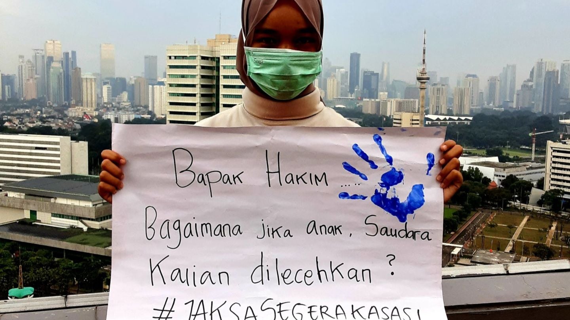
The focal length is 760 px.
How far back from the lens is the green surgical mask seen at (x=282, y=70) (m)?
1.430 metres.

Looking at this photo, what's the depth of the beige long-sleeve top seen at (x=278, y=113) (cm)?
144.3 centimetres, roughly.

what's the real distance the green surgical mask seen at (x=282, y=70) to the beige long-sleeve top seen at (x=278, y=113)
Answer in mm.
About 80 millimetres apart.

